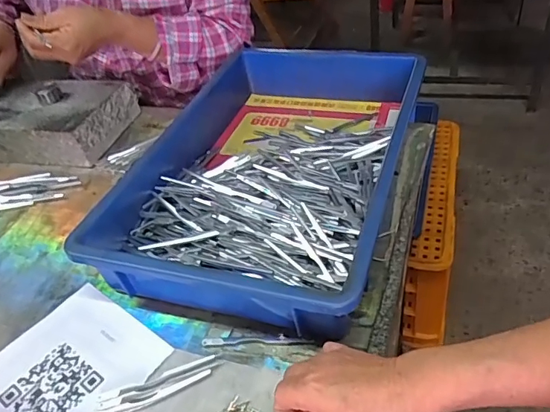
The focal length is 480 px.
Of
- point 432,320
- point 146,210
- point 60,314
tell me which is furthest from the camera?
point 432,320

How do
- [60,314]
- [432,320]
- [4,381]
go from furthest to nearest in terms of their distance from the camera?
1. [432,320]
2. [60,314]
3. [4,381]

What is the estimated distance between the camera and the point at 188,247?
0.50m

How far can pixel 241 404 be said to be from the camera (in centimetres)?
40.3

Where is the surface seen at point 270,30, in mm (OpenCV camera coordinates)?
(-15, -641, 1763)

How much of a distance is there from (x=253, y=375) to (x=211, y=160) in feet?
1.01

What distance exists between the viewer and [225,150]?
666mm

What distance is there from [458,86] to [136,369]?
1417mm

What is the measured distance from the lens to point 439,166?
1.00m

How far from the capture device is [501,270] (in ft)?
3.55

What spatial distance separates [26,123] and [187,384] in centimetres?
44.9

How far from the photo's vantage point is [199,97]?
0.70 meters

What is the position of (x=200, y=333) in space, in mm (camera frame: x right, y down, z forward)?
(-70, 121, 461)

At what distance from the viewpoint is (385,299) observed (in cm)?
43.9

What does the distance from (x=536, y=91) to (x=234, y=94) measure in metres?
1.18

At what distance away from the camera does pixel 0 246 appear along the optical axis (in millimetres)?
585

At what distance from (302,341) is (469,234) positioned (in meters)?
0.93

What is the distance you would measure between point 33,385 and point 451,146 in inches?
35.13

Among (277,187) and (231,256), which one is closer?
(231,256)

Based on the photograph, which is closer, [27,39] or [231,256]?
[231,256]

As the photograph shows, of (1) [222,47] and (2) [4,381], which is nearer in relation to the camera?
(2) [4,381]

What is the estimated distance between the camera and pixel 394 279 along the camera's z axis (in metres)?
0.45

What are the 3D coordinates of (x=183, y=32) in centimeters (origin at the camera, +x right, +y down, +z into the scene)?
(-13.5, -25.7, 72.5)
